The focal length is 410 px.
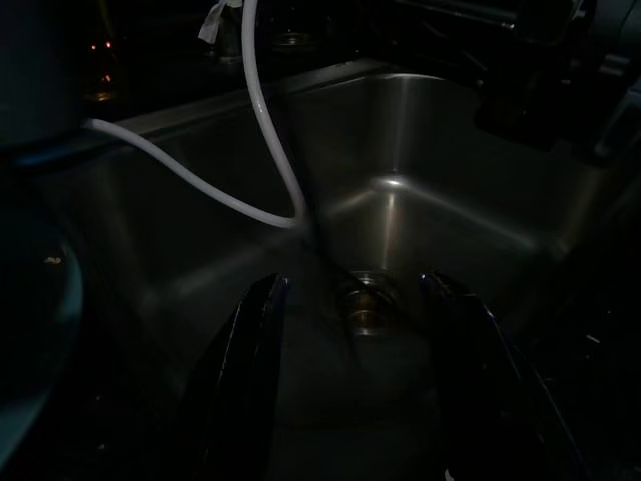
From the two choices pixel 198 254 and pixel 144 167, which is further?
pixel 198 254

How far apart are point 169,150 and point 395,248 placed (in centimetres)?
33.2

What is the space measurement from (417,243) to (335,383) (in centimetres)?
25.9

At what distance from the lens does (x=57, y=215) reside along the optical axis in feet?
0.99

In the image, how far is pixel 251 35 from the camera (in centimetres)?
34.7

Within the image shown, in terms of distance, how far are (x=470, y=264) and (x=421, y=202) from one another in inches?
5.13

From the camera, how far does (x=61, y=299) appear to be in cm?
15.4

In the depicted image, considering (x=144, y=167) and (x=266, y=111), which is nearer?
(x=266, y=111)

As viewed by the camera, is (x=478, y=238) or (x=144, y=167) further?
(x=478, y=238)

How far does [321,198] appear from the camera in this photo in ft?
2.02

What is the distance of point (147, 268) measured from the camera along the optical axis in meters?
0.43

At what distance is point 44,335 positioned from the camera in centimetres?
14.0

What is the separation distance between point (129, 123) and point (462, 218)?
1.505 feet

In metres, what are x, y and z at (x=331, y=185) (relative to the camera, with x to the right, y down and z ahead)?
(0.011, -0.078, 0.619)

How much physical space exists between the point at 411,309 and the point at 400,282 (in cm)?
4.7

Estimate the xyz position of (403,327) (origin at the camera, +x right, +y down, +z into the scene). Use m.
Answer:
(0.095, 0.108, 0.491)

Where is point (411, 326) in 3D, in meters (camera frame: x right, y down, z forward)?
(0.105, 0.107, 0.493)

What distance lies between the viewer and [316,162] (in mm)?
583

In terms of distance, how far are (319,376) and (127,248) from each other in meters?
0.23

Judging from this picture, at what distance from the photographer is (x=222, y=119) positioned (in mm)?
459

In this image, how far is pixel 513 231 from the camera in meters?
0.58

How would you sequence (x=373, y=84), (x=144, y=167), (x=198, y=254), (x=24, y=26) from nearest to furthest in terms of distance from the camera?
1. (x=24, y=26)
2. (x=144, y=167)
3. (x=198, y=254)
4. (x=373, y=84)

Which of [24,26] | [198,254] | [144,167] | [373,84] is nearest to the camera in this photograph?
[24,26]
